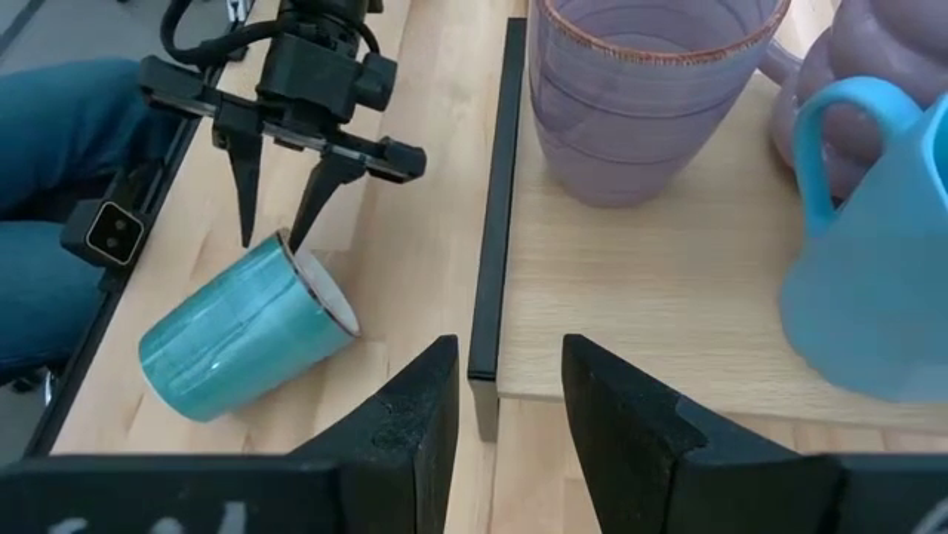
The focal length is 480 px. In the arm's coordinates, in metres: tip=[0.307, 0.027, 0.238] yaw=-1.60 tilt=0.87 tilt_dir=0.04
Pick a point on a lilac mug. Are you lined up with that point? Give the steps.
Lilac mug: at (643, 64)
Going straight down, the gripper lands at: (515, 474)
Error right in the picture: about 0.046 m
Error up in the picture: about 0.100 m
Picture right, in the arm's axes = (cos(yaw), sin(yaw)) = (cos(-1.60), sin(-1.60)) = (-0.029, -1.000)
Picture up, in the arm's axes = (-sin(yaw), cos(yaw)) = (1.000, -0.029)
Move = error right * picture right + error up * picture up = 0.046 * (-0.029, -1.000) + 0.100 * (1.000, -0.029) = (0.099, -0.049) m
New position = tip + move = (0.307, 0.027) + (0.099, -0.049) = (0.406, -0.022) m
Length of the move = sqrt(0.099^2 + (-0.049)^2) = 0.110 m
Lined up (within 0.02 m)? 0.110 >= 0.02, so no
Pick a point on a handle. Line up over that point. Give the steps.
Handle: at (867, 91)
Going straight down, the gripper lands at: (515, 474)
Error right in the picture: about 0.123 m
Error up in the picture: about 0.096 m
Picture right, in the arm's axes = (cos(yaw), sin(yaw)) = (cos(-1.60), sin(-1.60)) = (-0.029, -1.000)
Picture up, in the arm's axes = (-sin(yaw), cos(yaw)) = (1.000, -0.029)
Move = error right * picture right + error up * picture up = 0.123 * (-0.029, -1.000) + 0.096 * (1.000, -0.029) = (0.092, -0.126) m
New position = tip + move = (0.307, 0.027) + (0.092, -0.126) = (0.399, -0.099) m
Length of the move = sqrt(0.092^2 + (-0.126)^2) = 0.156 m
Already lined up (within 0.02 m)? 0.156 >= 0.02, so no
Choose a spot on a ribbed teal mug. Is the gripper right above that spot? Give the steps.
Ribbed teal mug: at (268, 319)
Going straight down, the gripper lands at: (515, 474)
Error right in the picture: about -0.156 m
Error up in the picture: about 0.084 m
Picture right, in the arm's axes = (cos(yaw), sin(yaw)) = (cos(-1.60), sin(-1.60)) = (-0.029, -1.000)
Picture up, in the arm's axes = (-sin(yaw), cos(yaw)) = (1.000, -0.029)
Move = error right * picture right + error up * picture up = -0.156 * (-0.029, -1.000) + 0.084 * (1.000, -0.029) = (0.089, 0.154) m
New position = tip + move = (0.307, 0.027) + (0.089, 0.154) = (0.396, 0.181) m
Length of the move = sqrt(0.089^2 + 0.154^2) = 0.178 m
Lined up (within 0.02 m)? 0.178 >= 0.02, so no
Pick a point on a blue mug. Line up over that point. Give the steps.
Blue mug: at (864, 294)
Going straight down, the gripper lands at: (515, 474)
Error right in the picture: about 0.120 m
Error up in the picture: about 0.036 m
Picture right, in the arm's axes = (cos(yaw), sin(yaw)) = (cos(-1.60), sin(-1.60)) = (-0.029, -1.000)
Picture up, in the arm's axes = (-sin(yaw), cos(yaw)) = (1.000, -0.029)
Move = error right * picture right + error up * picture up = 0.120 * (-0.029, -1.000) + 0.036 * (1.000, -0.029) = (0.033, -0.121) m
New position = tip + move = (0.307, 0.027) + (0.033, -0.121) = (0.340, -0.094) m
Length of the move = sqrt(0.033^2 + (-0.121)^2) = 0.125 m
Already lined up (within 0.02 m)? 0.125 >= 0.02, so no
